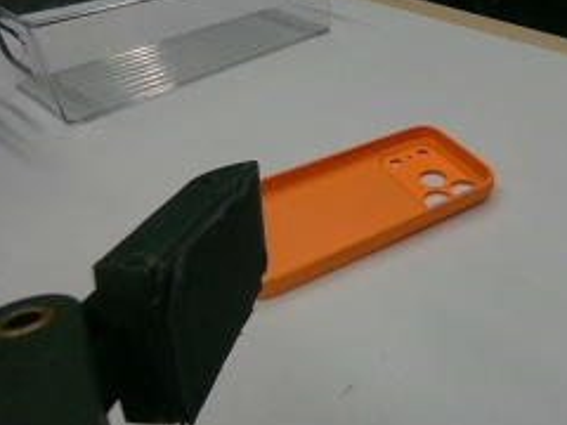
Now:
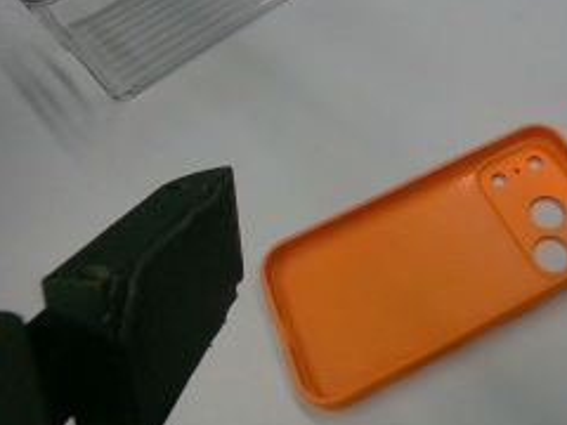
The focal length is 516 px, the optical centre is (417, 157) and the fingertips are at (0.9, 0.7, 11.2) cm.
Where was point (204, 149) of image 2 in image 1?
[150, 155]
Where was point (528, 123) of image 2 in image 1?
[417, 125]
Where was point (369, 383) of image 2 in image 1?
[299, 268]
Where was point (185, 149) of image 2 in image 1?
[132, 155]
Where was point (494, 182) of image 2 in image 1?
[393, 164]
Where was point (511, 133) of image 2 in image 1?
[404, 130]
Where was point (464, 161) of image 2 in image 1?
[368, 148]
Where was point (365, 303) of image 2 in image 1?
[292, 231]
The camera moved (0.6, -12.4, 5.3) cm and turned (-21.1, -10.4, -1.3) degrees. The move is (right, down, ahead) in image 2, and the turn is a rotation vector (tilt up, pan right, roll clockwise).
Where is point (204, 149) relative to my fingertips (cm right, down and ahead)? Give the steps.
Match in image 1: (150, 155)
Lens distortion: small
With the camera's turn undone = (150, 155) rotated by (21.1, 10.4, 1.3) degrees = (248, -42)
Disparity in y = -42 − 149 = -191 px
Pixels from centre = -42 − 157 = -199 px
Depth = (focal length × move down − pixels from centre × move ahead) / disparity = (516 × (-12.4) − (-199) × 5.3) / (-191) = (-6398.4 − (-1054.7)) / (-191) = -5343.7 / (-191) = 28.0 cm
Right of the camera = (x − centre x) × depth / focal length = (204 − 417) × 28.0 / 516 = -11.6 cm
Down from the camera = (y − centre y) × depth / focal length = (149 − 157) × 28.0 / 516 = -0.4 cm
From the fingertips = (right, down, depth) − fingertips = (-11.6, -0.4, 28.0) − (0.9, 0.7, 11.2) = (-12.5, -1.1, 16.8) cm
Between the fingers? no
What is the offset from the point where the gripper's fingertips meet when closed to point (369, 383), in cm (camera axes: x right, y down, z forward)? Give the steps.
Match in image 1: (299, 268)
Lens distortion: small
With the camera's turn undone = (299, 268) rotated by (21.1, 10.4, 1.3) degrees = (396, 73)
Disparity in y = 73 − 383 = -310 px
Pixels from centre = 73 − 157 = -84 px
Depth = (focal length × move down − pixels from centre × move ahead) / disparity = (516 × (-12.4) − (-84) × 5.3) / (-310) = (-6398.4 − (-445.2)) / (-310) = -5953.2 / (-310) = 19.2 cm
Right of the camera = (x − centre x) × depth / focal length = (369 − 417) × 19.2 / 516 = -1.8 cm
Down from the camera = (y − centre y) × depth / focal length = (383 − 157) × 19.2 / 516 = 8.4 cm
From the fingertips = (right, down, depth) − fingertips = (-1.8, 8.4, 19.2) − (0.9, 0.7, 11.2) = (-2.7, 7.7, 8.0) cm
Between the fingers? no
